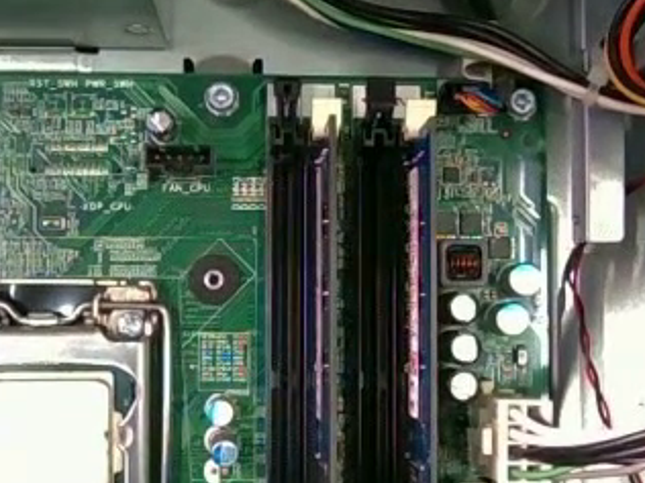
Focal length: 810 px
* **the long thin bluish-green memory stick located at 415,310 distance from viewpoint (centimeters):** 18
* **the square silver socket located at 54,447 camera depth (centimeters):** 18
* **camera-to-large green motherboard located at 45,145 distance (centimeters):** 19
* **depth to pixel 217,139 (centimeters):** 20
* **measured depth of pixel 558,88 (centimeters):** 21
